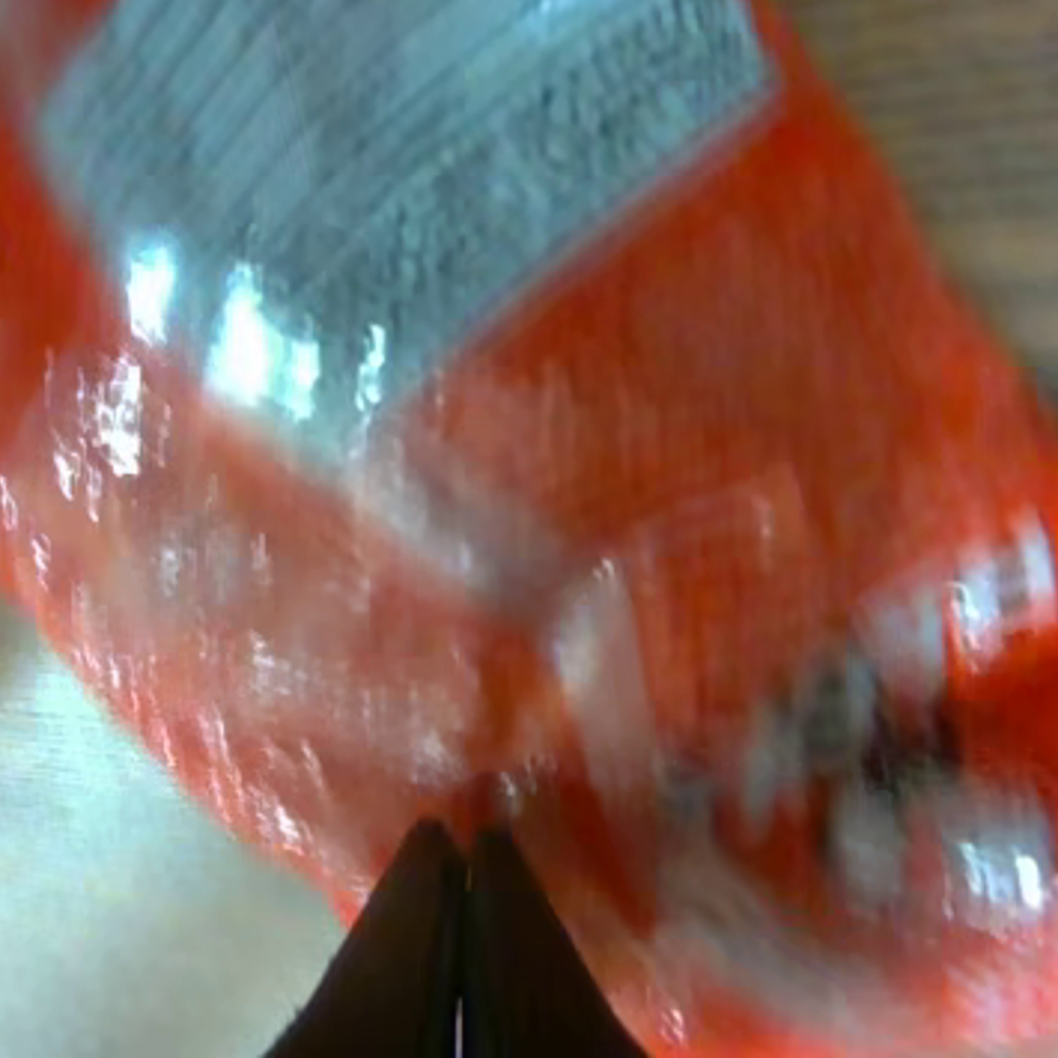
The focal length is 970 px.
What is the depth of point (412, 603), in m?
0.090
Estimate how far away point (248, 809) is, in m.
0.102
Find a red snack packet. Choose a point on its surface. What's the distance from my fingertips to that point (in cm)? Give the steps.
Where the fingertips would meet: at (454, 873), depth ≈ 9.5 cm
Red snack packet: at (409, 347), depth ≈ 8.1 cm
Forward = object depth - fingertip depth = 8.1 - 9.5 = -1.4 cm
Right of the fingertips ≈ -0.4 cm
Down from the fingertips ≈ -4.9 cm
Total distance = √(forward² + right² + down²) = √((-1.4)² + (-0.4)² + (-4.9)²) = 5.1 cm
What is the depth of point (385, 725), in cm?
9.4
